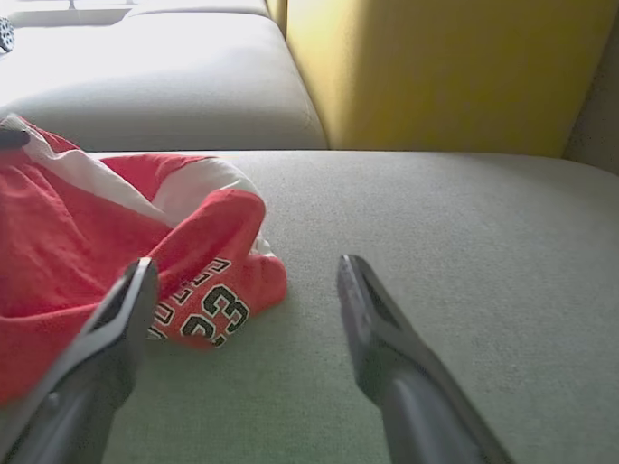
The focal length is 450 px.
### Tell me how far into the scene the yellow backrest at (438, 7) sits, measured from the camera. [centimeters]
It's roughly 49.0 cm from the lens.

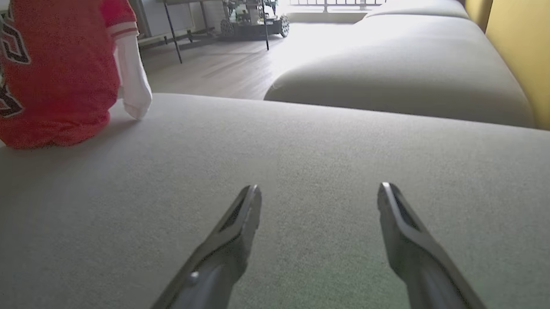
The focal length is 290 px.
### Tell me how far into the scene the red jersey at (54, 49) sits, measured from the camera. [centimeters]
It's roughly 35.5 cm from the lens.

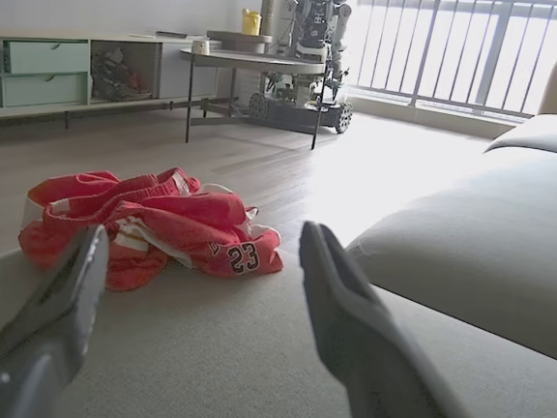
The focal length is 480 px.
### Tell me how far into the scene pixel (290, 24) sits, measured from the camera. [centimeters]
It's roughly 290.2 cm from the lens.

